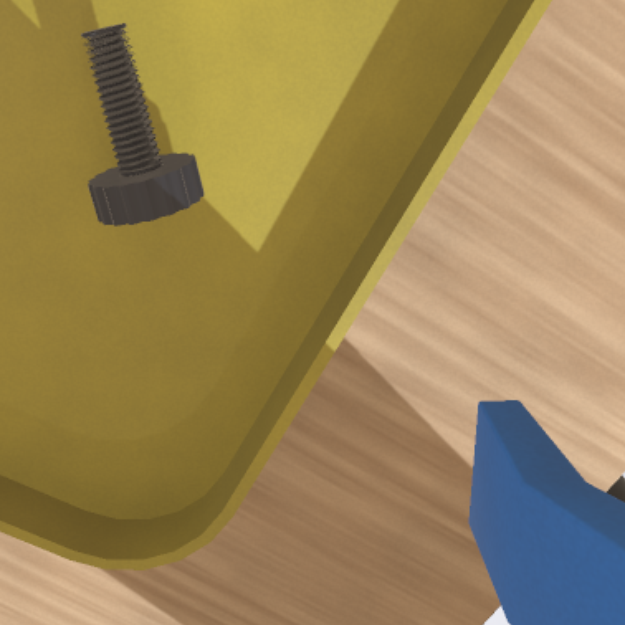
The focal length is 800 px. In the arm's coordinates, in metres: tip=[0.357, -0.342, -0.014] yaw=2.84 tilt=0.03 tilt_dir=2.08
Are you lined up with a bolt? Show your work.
Bolt: at (133, 136)
Going straight down, the gripper lands at: (214, 283)
Gap right in the image: about -0.015 m
Gap up in the image: about 0.039 m
Image right, in the arm's axes = (cos(yaw), sin(yaw)) = (cos(2.84), sin(2.84)) = (-0.955, 0.297)
Image up, in the arm's axes = (-sin(yaw), cos(yaw)) = (-0.297, -0.955)
Move = gap right * image right + gap up * image up = -0.015 * (-0.955, 0.297) + 0.039 * (-0.297, -0.955) = (0.003, -0.042) m
Target = tip + move = (0.357, -0.342) + (0.003, -0.042) = (0.360, -0.384) m
Length of the move = sqrt(0.003^2 + (-0.042)^2) = 0.042 m
Lined up (within 0.02 m)? 0.042 >= 0.02, so no
